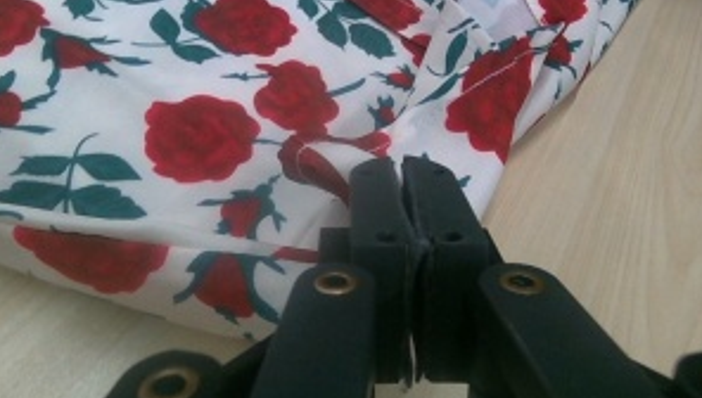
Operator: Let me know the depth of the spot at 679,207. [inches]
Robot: Roughly 7.5 in
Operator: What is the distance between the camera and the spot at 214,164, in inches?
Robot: Roughly 5.6 in
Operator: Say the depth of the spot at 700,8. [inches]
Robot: Roughly 11.5 in
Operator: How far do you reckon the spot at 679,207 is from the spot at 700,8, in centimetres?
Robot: Roughly 17.5 cm
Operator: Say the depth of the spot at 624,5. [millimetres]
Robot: Roughly 252 mm
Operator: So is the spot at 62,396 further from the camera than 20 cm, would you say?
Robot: No
